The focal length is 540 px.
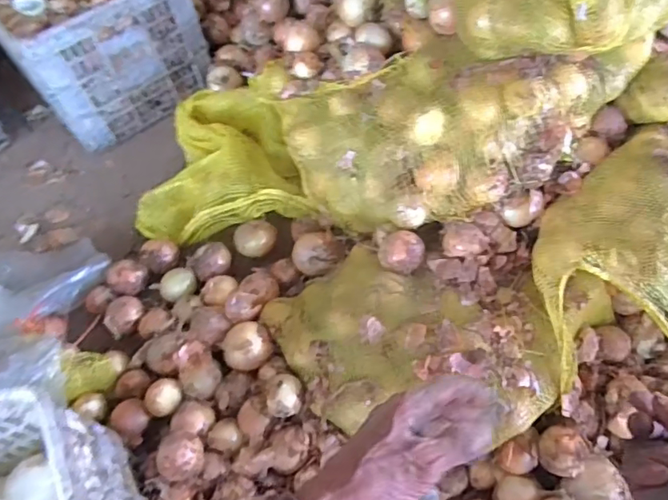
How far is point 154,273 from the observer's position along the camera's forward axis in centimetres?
100.2

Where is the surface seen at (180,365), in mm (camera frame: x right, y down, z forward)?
(-235, 178, 859)

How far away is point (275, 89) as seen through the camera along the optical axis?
39.26 inches

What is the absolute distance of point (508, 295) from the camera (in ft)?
2.601

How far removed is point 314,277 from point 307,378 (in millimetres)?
195

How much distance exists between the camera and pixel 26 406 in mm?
685

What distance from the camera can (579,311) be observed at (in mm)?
763

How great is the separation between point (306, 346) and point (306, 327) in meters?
0.032

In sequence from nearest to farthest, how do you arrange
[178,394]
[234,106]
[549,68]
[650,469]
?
[650,469], [549,68], [178,394], [234,106]

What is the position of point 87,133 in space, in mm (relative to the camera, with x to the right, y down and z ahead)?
(-495, -236, 1138)

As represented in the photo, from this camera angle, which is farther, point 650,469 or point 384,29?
point 384,29

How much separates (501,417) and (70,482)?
504 millimetres

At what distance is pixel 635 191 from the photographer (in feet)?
2.478

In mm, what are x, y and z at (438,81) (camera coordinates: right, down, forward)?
(165, -265, 835)

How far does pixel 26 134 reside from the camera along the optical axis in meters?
1.217

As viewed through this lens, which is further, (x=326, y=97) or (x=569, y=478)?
(x=326, y=97)

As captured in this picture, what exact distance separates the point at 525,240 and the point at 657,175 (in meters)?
0.207

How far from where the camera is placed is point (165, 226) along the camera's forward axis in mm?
1024

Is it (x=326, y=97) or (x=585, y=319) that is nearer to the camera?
(x=585, y=319)

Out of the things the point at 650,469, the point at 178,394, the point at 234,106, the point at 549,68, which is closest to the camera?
the point at 650,469

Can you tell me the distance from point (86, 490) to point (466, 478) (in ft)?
1.602

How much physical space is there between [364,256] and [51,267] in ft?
1.954

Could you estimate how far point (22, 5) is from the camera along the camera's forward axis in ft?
3.265
